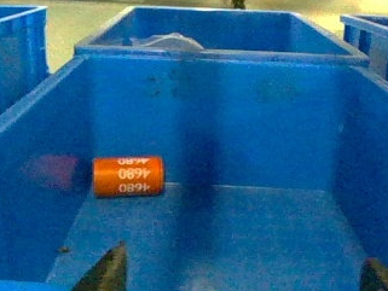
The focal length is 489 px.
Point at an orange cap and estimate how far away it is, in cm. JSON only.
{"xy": [128, 175], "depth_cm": 55.0}
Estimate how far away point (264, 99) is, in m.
0.56
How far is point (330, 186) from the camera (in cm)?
58.4
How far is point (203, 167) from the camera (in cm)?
59.0
